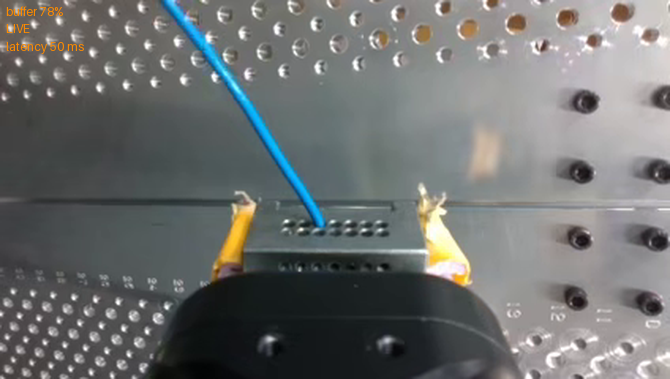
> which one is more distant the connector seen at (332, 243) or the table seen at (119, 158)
table
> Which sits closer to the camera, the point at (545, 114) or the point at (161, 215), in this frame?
point at (545, 114)
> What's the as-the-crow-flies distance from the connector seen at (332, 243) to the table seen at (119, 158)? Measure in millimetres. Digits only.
231
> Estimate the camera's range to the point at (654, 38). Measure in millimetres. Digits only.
189
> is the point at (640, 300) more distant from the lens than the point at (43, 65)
no
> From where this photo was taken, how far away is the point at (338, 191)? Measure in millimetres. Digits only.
250
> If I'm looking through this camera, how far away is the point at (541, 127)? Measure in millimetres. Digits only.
210
